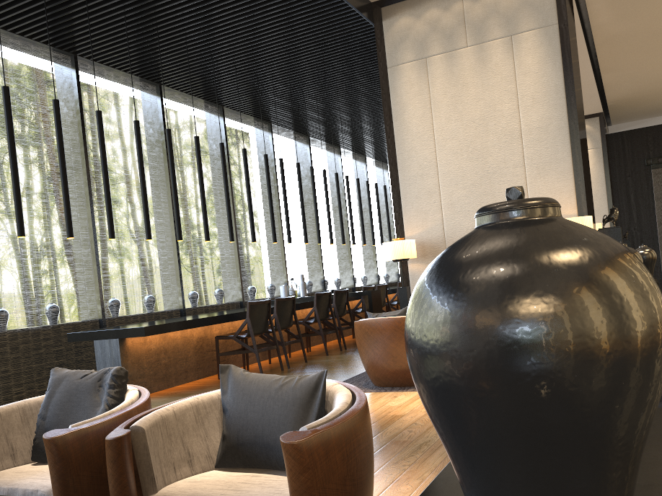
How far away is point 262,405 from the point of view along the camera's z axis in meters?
2.01

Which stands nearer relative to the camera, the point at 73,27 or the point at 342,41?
the point at 73,27

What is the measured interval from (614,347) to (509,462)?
0.55 feet

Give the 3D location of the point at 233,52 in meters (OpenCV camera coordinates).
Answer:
(-1.23, -2.45, 8.20)

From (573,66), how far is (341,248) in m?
7.73

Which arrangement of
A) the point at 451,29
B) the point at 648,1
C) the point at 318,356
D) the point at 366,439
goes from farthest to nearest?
the point at 648,1, the point at 318,356, the point at 451,29, the point at 366,439

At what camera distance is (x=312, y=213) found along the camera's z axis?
13.1 m

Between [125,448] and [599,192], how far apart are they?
48.8 ft

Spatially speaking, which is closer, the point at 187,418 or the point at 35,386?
the point at 187,418

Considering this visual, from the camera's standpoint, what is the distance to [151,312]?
330 inches

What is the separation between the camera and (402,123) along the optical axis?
25.0 ft

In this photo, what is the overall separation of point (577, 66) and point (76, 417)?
696cm

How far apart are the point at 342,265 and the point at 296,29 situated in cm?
737

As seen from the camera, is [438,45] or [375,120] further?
[375,120]

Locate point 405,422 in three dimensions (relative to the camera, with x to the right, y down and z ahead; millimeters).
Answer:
(471, 1099, 3972)

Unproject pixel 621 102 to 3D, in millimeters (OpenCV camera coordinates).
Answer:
(6752, -3358, 15114)

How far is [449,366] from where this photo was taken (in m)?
0.70

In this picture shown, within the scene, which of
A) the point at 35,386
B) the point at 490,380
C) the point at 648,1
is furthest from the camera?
the point at 648,1

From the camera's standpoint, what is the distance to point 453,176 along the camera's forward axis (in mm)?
7342

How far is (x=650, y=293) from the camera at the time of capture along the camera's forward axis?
69cm

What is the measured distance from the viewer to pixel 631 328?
2.15 feet

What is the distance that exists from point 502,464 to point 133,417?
170 cm

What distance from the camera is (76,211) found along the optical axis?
25.2 ft
